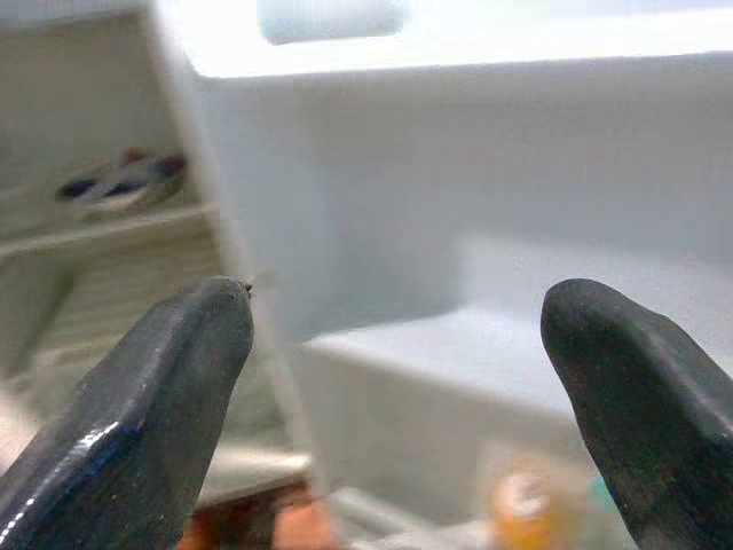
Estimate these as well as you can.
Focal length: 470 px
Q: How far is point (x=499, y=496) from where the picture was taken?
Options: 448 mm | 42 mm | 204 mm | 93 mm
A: 448 mm
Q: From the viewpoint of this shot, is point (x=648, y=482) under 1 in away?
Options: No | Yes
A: No
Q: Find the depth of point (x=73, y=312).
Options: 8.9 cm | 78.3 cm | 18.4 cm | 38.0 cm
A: 78.3 cm
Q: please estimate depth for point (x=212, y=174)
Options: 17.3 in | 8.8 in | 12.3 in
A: 12.3 in
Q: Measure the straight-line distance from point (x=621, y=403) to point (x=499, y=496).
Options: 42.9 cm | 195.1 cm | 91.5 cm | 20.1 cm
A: 42.9 cm
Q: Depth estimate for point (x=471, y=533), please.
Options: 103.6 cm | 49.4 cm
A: 49.4 cm
